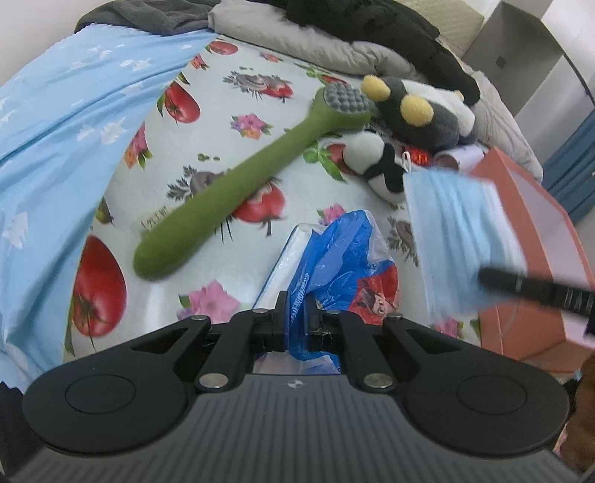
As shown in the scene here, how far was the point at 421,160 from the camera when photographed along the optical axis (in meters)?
0.433

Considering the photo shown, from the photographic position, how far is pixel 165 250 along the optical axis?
0.662 feet

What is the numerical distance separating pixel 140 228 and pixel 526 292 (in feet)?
0.989

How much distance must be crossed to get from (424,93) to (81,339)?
575mm

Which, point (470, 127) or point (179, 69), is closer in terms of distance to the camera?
point (179, 69)

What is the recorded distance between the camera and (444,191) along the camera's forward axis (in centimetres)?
22.5

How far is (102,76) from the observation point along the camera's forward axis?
32.0cm

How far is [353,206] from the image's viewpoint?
33.8cm

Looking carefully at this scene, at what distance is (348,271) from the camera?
6.54 inches

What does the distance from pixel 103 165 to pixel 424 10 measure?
2.073 m

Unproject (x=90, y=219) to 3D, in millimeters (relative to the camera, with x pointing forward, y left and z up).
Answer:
(206, 192, 14)

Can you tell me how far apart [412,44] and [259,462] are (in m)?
0.763

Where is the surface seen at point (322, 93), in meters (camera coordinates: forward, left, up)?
(0.414, -0.042, 0.229)

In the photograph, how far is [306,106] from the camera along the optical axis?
0.436 m

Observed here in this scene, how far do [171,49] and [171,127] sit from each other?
294 mm

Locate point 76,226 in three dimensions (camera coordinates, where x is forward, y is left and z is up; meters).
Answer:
(0.196, 0.202, 0.007)

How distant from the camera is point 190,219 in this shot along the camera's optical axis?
0.727ft

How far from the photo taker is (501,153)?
1.220 feet

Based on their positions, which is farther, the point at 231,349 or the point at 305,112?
the point at 305,112

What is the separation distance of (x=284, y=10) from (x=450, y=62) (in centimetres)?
46.7

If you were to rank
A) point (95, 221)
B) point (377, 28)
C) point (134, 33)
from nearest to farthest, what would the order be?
point (95, 221), point (134, 33), point (377, 28)

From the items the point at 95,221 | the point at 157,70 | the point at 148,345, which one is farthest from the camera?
the point at 157,70

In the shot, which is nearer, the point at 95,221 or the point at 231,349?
the point at 231,349
